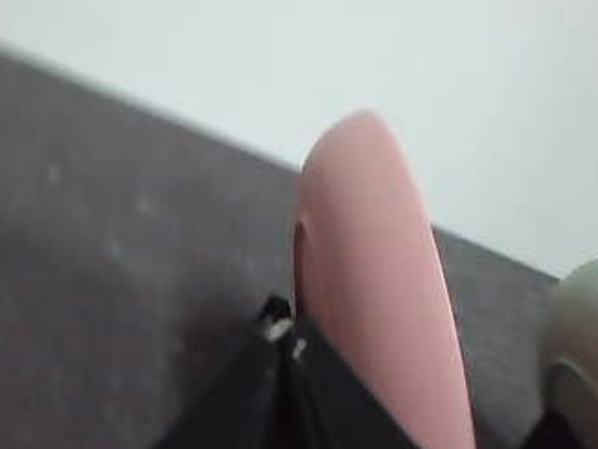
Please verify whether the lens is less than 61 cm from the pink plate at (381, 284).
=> Yes.
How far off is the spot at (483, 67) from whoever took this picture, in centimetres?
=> Approximately 75 cm.
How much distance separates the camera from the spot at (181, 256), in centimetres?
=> Approximately 54 cm.
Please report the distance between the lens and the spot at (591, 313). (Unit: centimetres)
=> Approximately 36 cm.
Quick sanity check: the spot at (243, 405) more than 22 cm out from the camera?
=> No.
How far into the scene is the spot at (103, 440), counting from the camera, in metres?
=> Approximately 0.37 m.
